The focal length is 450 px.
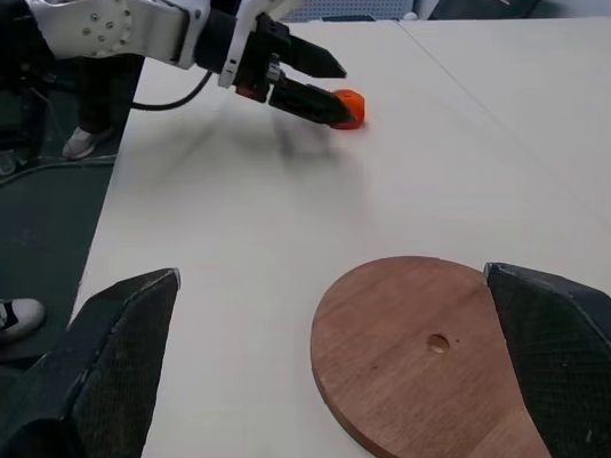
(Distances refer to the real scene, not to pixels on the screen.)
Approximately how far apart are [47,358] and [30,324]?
1.183m

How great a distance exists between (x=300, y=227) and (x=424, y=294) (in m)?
0.105

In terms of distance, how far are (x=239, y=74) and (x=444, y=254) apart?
0.714ft

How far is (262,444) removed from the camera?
8.56 inches

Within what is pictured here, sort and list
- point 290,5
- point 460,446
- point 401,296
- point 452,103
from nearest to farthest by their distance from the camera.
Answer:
point 460,446 < point 401,296 < point 290,5 < point 452,103

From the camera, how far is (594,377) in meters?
0.067

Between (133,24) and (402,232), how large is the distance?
0.833 feet

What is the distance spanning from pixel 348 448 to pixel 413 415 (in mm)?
36

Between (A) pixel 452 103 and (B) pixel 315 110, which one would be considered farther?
(A) pixel 452 103

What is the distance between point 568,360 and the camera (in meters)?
0.074

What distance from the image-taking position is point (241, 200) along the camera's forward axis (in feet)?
1.174

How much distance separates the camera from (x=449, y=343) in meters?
0.254

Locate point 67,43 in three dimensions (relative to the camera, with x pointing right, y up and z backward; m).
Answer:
(-0.171, 0.133, -0.318)

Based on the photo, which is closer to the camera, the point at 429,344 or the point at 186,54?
the point at 429,344

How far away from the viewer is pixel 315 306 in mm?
284

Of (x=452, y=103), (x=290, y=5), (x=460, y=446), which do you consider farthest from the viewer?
(x=452, y=103)

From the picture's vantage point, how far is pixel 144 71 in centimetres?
51.9

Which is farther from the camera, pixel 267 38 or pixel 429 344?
pixel 267 38

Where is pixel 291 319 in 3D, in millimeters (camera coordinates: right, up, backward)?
(-8, -55, -275)

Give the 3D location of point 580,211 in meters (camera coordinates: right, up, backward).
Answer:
(0.225, 0.014, -0.377)

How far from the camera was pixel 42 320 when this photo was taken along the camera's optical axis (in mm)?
1072

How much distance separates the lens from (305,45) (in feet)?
1.267

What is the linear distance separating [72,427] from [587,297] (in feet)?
0.258
